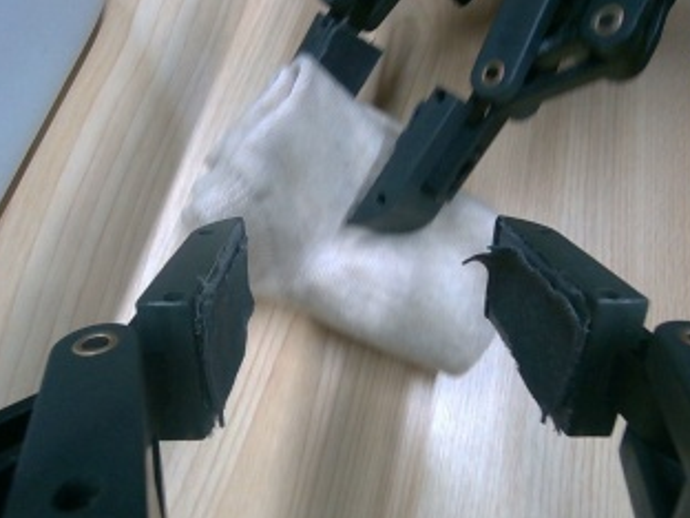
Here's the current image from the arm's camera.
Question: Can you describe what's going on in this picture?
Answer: A folded, whitish piece of fabric is on a pale wood-grain surface, with the dark fingers of another gripper reaching in from the top and touching it. Two more dark gripper jaws with worn, ragged pads are open in the foreground. Part of a pale, smooth object shows in the upper left corner.

Question: What distance separates the spot at (180, 361) from the camera, in m? Format: JSON
Answer: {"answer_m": 0.073}

Question: Depth to the cream sock at pixel (354, 233), please. [m] Format: JSON
Answer: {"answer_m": 0.125}

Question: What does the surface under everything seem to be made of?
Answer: It seems to be made of light-coloured wood, or something with a wood-grain finish.

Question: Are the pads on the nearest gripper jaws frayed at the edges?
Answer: Yes, they look ragged.

